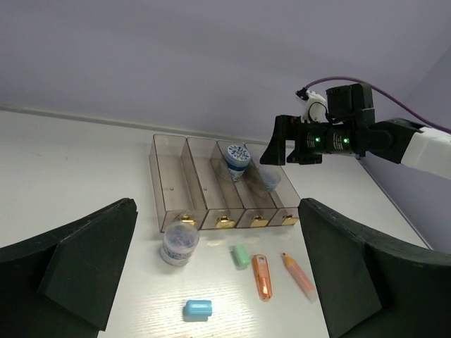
Of the orange marker at <258, 260> and the blue-splash-lidded jar at <237, 156>, the camera is closer to the orange marker.
Side to side, the width of the blue-splash-lidded jar at <237, 156> is about 6 centimetres.
